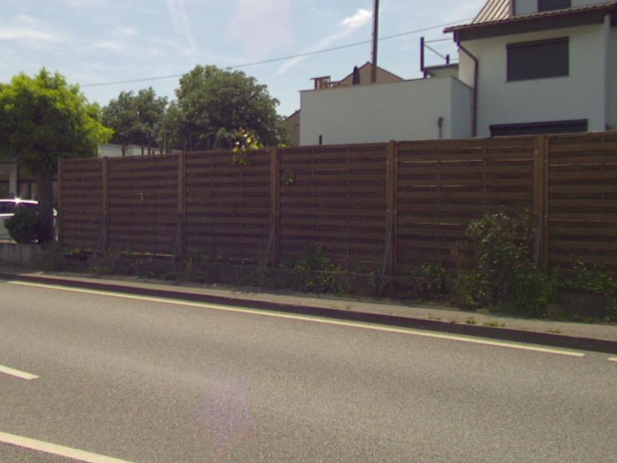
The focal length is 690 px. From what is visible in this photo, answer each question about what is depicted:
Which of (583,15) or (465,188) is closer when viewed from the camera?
(465,188)

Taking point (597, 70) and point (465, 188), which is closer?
point (465, 188)

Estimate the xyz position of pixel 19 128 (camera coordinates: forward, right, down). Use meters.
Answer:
(14.13, -6.23, -2.14)

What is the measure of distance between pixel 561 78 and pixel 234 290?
1603cm

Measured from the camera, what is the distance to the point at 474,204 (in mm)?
9560

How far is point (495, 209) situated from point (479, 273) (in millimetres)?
815

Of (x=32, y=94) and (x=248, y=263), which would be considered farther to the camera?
(x=32, y=94)

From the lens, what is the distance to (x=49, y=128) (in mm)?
14174

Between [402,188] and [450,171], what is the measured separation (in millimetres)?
680

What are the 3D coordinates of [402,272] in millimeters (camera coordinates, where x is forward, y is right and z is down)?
(10002, 1231, 535)

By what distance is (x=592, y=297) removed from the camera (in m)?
8.74

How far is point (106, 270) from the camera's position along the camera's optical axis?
40.0 feet

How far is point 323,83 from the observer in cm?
2378

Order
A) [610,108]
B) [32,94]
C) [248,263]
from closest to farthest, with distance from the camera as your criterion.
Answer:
[248,263]
[32,94]
[610,108]

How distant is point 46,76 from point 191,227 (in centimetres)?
605

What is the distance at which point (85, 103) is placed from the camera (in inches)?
629

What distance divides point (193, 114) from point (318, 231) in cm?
4461

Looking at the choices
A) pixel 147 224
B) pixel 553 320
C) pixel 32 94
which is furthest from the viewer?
pixel 32 94

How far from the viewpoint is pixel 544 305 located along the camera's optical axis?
342 inches

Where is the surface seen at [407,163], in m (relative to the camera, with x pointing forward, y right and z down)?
(9.98, 1.31, -0.92)

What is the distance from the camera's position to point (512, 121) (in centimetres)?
2330

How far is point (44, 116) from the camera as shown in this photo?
14185 mm

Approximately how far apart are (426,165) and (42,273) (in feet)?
24.6
